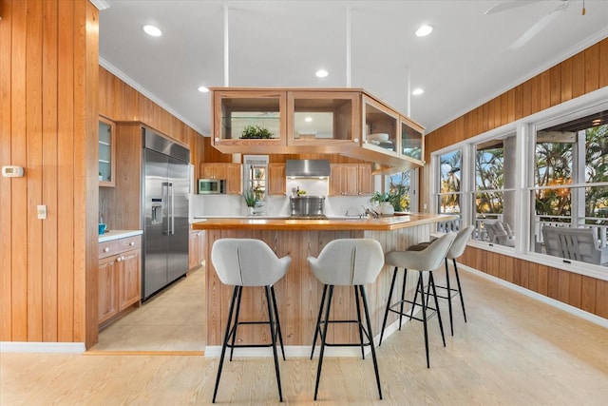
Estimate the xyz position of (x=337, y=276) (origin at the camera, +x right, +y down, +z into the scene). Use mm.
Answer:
(221, 478, 1937)

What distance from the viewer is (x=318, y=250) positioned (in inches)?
92.8

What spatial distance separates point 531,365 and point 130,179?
4156 mm

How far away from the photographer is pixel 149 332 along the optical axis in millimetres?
2762

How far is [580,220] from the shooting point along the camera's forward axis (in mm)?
3242

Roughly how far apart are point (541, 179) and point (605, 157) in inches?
30.6

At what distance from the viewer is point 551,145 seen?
363 cm

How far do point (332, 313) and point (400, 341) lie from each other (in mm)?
729

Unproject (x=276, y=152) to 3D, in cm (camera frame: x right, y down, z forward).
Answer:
(-26, -49, 288)

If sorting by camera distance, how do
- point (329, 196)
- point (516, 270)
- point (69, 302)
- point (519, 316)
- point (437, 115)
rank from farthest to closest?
point (329, 196), point (437, 115), point (516, 270), point (519, 316), point (69, 302)

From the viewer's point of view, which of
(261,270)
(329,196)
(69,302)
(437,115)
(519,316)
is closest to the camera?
(261,270)

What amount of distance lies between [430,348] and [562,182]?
8.71ft

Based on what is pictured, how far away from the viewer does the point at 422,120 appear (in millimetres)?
5863

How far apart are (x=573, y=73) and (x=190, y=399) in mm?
4614

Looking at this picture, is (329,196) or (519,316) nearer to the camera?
(519,316)

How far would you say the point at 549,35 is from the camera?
2.90 m

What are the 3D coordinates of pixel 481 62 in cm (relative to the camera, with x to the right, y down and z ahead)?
(206, -163, 344)

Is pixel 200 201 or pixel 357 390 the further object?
pixel 200 201

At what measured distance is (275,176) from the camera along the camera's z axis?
6383 millimetres

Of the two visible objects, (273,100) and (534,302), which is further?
(534,302)

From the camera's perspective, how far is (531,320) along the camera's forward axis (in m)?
3.01

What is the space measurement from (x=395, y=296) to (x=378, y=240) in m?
0.70

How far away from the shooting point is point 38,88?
236cm
